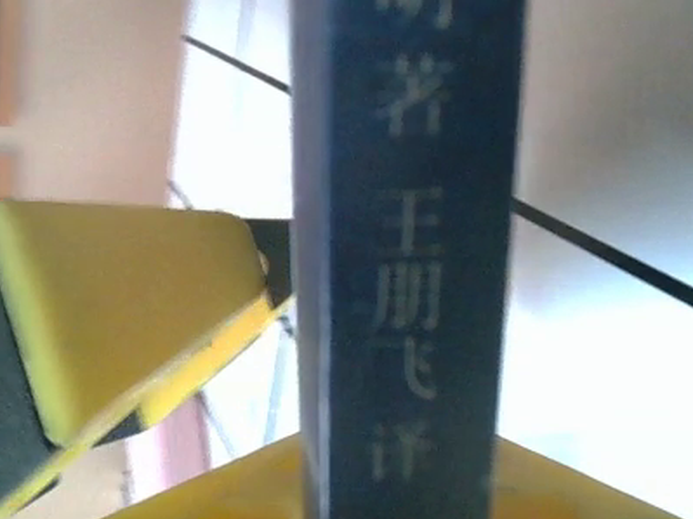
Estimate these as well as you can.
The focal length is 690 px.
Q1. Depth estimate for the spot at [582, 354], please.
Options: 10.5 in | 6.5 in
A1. 6.5 in

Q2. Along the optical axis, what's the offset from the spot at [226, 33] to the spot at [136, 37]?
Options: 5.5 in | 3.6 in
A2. 3.6 in

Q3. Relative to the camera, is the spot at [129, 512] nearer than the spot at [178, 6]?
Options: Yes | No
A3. Yes

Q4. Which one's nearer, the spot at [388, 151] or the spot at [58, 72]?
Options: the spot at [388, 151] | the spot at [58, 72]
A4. the spot at [388, 151]

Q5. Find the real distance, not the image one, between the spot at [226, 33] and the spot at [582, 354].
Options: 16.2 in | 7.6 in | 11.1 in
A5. 11.1 in

